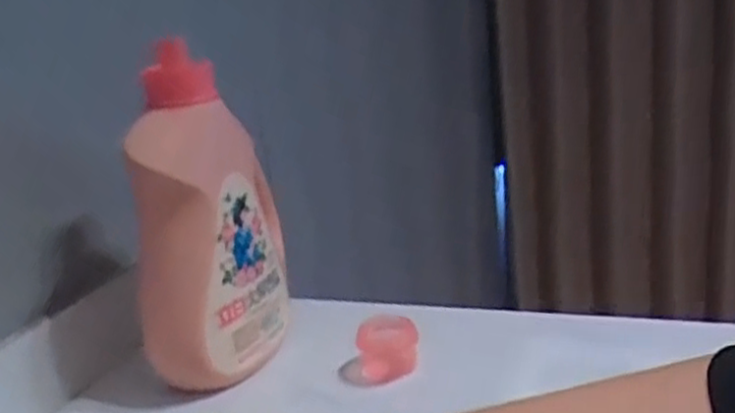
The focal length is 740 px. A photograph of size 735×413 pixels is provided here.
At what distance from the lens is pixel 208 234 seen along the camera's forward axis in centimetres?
47.6

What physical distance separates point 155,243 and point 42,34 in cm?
29.9

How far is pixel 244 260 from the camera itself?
1.654 feet

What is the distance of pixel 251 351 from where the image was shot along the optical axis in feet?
1.680

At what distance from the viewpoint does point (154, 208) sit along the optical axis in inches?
18.09

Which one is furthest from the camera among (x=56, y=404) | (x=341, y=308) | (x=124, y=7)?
(x=341, y=308)

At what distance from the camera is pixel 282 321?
55.0 cm

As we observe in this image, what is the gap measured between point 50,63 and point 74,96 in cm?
3.6

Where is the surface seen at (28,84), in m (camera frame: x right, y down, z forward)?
(-0.323, -0.117, 0.705)

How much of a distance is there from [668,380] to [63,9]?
0.547 meters

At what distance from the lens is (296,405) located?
1.611 ft

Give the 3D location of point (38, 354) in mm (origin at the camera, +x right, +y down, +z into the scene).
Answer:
(-220, 99, 495)

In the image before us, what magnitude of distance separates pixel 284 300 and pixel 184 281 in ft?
0.324

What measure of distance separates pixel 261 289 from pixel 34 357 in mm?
157

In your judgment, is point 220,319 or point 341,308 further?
point 341,308

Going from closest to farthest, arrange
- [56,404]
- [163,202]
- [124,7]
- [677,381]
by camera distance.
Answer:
[677,381] < [163,202] < [56,404] < [124,7]

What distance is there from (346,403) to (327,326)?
0.170 meters

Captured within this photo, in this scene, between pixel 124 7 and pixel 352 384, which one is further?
pixel 124 7

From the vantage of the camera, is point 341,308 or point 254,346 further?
point 341,308

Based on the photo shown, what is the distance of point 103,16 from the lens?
589 millimetres

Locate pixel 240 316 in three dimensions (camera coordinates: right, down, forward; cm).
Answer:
(-8.7, 7.4, 50.2)

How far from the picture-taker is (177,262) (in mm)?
469

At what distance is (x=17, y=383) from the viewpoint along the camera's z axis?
49.9 cm
